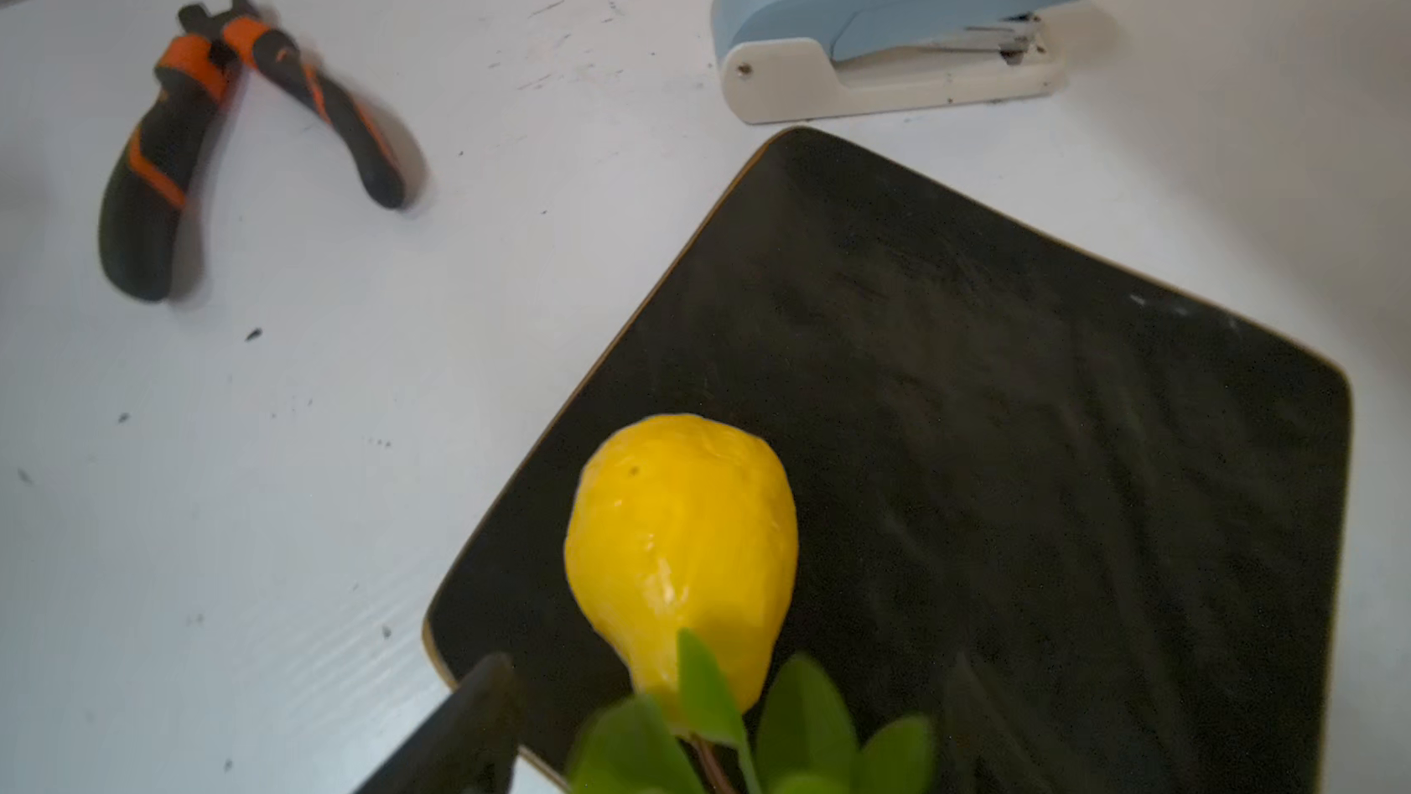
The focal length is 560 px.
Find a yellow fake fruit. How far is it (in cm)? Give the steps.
Location: (682, 547)
Edges: (566, 539), (792, 590)
Apparent span = sqrt((792 - 566)^2 + (590 - 539)^2) = 232 px
Actual span ≈ 5.2 cm
Depth = focal length * actual span / apparent span = 560 * 5.2 / 232 = 12.6 cm
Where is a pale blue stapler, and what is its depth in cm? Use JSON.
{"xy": [913, 7], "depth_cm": 20.9}
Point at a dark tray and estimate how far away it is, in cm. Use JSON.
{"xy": [1043, 443], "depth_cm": 17.1}
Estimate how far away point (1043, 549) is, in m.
0.158
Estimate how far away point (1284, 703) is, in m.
0.138
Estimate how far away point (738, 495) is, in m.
0.123
